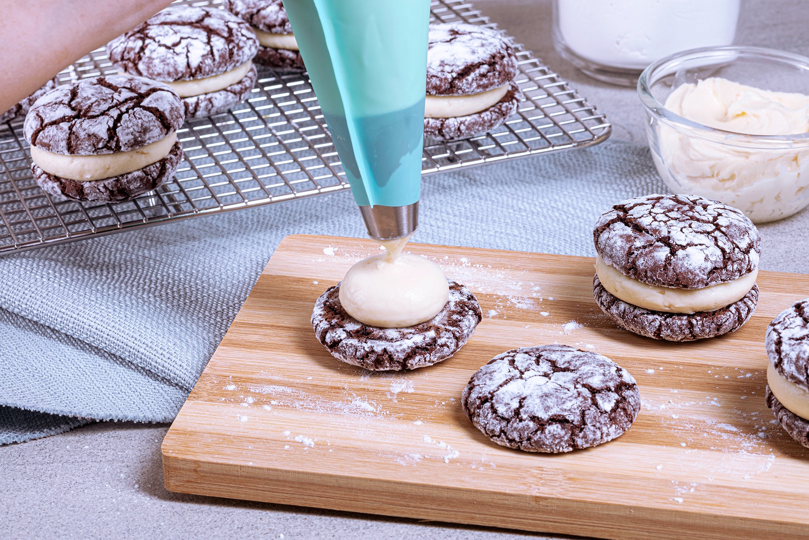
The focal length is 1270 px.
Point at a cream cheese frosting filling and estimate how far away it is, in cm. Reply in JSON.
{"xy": [670, 293], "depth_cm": 48.7}
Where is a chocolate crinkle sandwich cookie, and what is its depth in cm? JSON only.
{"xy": [552, 398], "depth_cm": 44.5}
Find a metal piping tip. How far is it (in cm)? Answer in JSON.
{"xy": [390, 220], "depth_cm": 47.4}
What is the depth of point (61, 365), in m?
0.519
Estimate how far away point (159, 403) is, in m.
0.500
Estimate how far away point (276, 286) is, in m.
0.543
